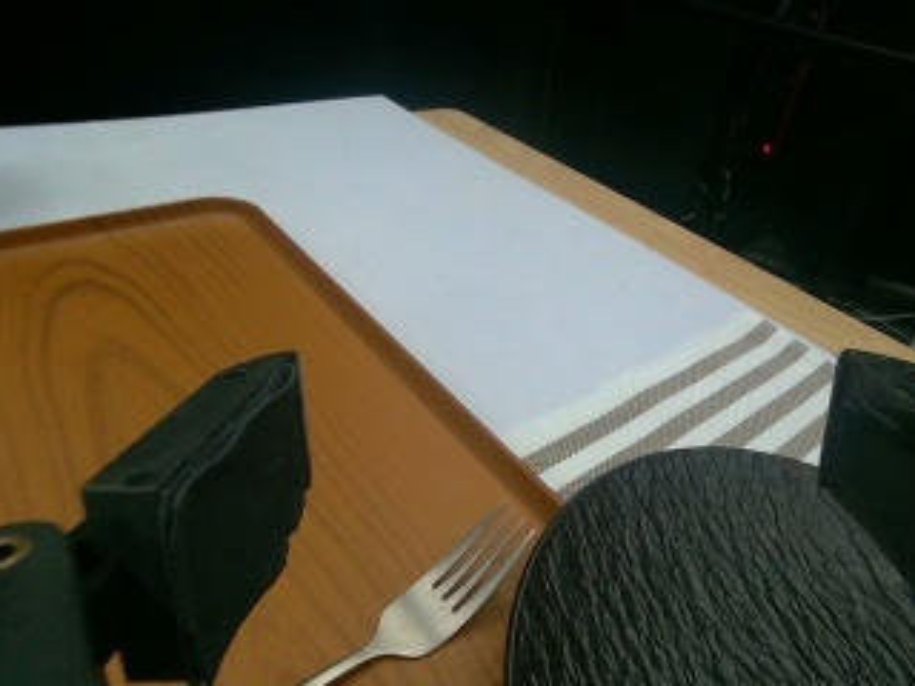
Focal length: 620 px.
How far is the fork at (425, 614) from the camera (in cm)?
22.0
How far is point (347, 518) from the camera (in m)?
0.249
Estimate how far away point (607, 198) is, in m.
0.579
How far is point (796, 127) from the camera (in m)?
1.722
